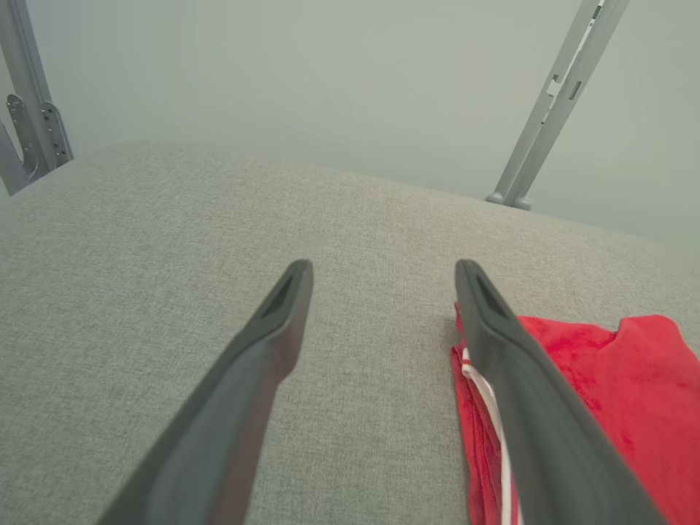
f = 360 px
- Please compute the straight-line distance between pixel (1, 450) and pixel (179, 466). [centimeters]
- 20 cm
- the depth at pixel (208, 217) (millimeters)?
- 331 mm
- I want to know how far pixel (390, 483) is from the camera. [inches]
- 8 in
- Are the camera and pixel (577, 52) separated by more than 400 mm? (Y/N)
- Y
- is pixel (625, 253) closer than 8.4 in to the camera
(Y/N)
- N
